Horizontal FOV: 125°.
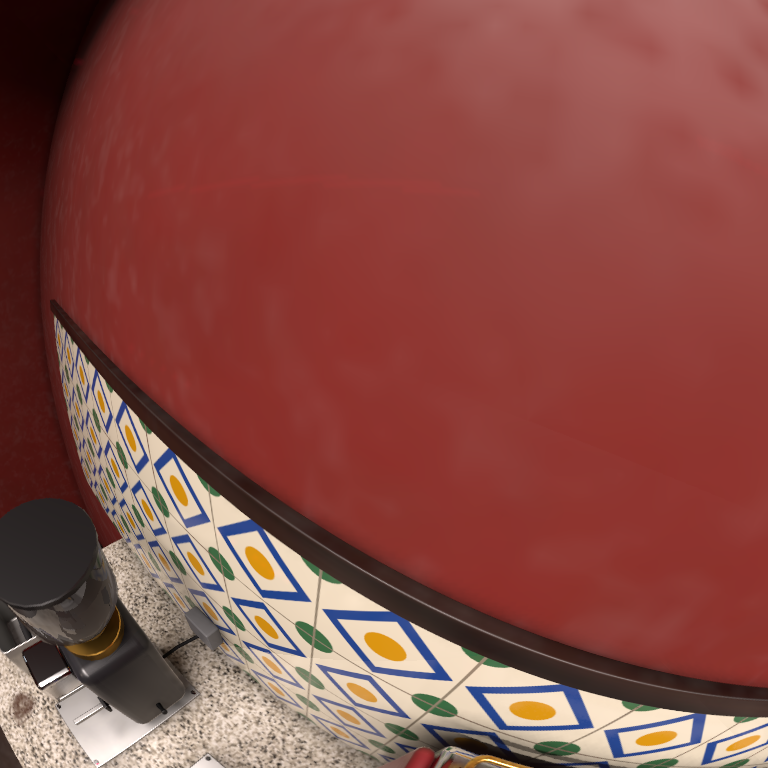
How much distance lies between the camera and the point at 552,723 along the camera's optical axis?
18.5cm

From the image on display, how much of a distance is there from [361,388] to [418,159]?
128 mm

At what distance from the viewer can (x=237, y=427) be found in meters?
0.274

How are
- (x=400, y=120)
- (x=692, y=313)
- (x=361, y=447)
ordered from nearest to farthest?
(x=692, y=313), (x=400, y=120), (x=361, y=447)

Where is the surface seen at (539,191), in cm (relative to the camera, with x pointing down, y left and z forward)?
(-8.4, -6.8, 12.8)

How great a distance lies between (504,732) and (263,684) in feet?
1.792

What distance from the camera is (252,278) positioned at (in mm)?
224

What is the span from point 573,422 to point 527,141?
13.0 centimetres

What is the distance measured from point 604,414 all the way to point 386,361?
0.113 m

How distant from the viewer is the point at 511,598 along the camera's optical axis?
184mm

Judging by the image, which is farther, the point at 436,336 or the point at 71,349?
the point at 71,349

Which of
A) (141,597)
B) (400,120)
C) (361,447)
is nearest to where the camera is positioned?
(400,120)

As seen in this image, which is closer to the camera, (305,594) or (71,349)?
(305,594)

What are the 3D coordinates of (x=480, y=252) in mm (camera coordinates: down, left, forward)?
(-60, -44, 149)

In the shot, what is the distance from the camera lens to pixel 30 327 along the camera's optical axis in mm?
868

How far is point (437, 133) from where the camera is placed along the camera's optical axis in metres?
0.141

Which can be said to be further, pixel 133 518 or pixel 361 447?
pixel 133 518

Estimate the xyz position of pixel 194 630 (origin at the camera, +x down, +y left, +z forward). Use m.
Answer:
(0.482, 0.370, 0.501)

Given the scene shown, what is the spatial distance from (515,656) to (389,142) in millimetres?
319

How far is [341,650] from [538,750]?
25.5 cm

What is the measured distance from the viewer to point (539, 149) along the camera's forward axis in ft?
0.399

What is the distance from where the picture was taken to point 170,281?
0.283 m

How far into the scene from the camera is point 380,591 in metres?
0.217
